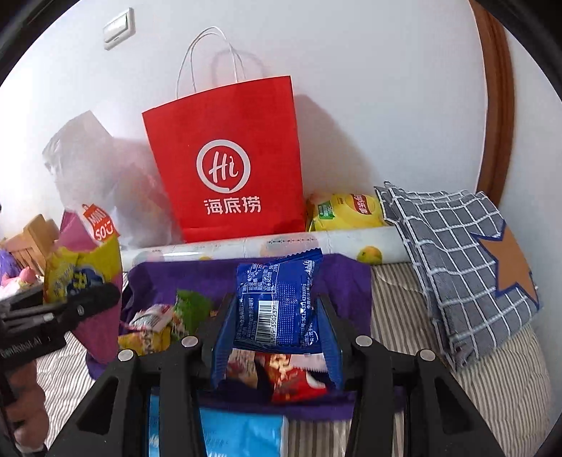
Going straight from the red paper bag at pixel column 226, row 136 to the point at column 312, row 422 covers 14 inches.
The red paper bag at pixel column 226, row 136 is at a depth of 11 inches.
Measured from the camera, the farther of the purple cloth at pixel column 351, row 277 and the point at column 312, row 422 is the purple cloth at pixel column 351, row 277.
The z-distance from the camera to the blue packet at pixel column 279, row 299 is 4 inches.
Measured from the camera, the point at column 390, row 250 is 12 inches away.
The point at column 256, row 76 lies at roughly 13 inches from the camera.
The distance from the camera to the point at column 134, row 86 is 12 inches.
